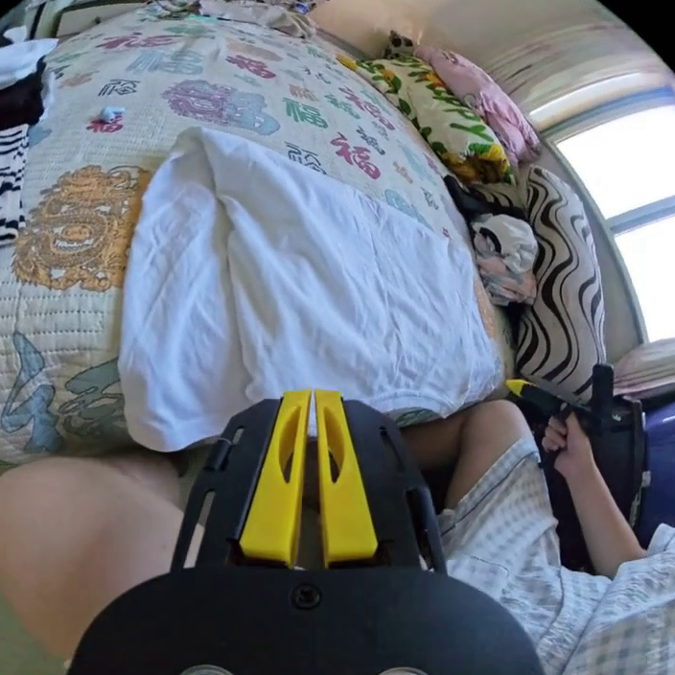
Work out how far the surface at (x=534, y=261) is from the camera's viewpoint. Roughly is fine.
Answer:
About 62 cm from the camera.
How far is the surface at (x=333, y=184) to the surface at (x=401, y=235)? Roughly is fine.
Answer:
Looks like 13 cm.
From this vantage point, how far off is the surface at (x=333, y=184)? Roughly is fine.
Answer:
It's roughly 33 cm from the lens.
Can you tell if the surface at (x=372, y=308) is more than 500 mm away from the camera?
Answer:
nope
